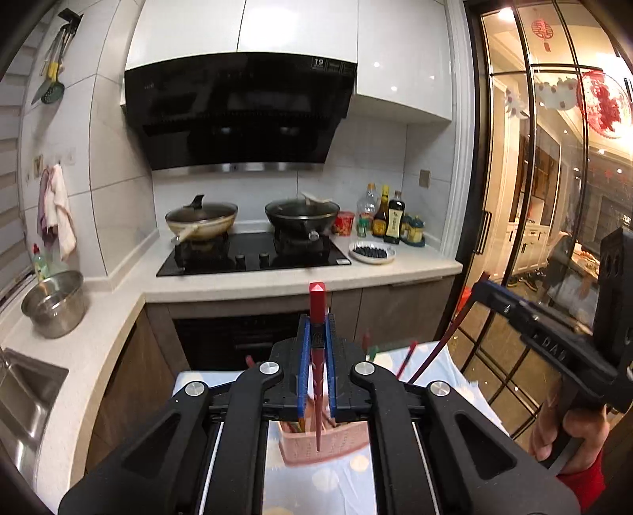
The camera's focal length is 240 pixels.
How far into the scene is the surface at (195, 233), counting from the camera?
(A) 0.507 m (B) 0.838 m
B
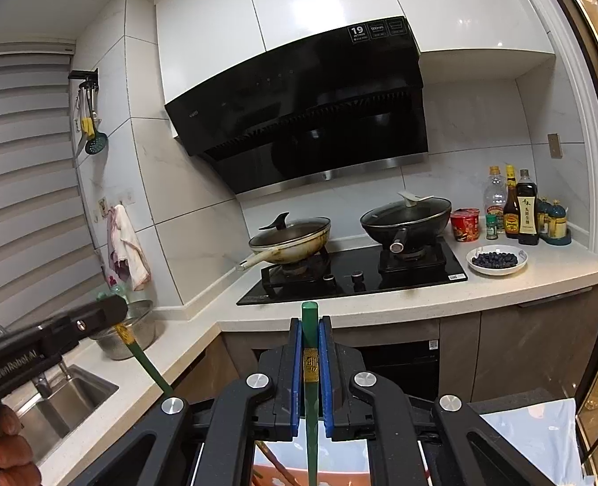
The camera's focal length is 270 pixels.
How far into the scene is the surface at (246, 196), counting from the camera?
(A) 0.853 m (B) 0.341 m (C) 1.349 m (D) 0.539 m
C
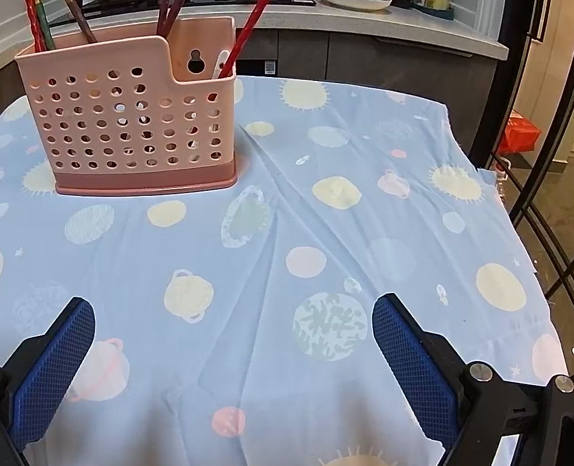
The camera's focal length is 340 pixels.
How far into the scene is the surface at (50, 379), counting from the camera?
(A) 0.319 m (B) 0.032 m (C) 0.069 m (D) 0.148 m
C
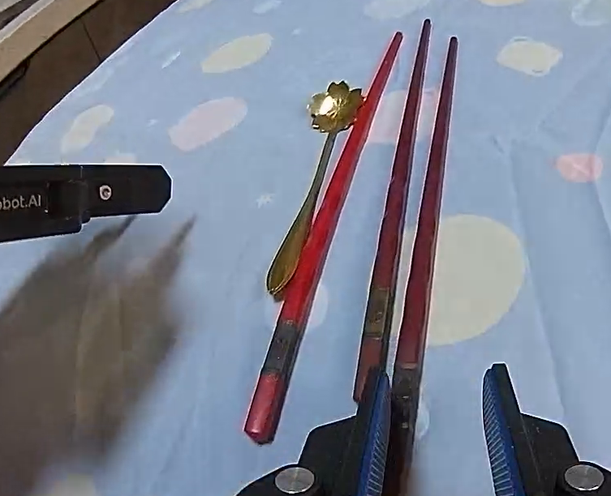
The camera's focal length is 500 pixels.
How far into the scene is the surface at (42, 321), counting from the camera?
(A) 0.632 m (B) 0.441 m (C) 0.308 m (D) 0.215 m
D
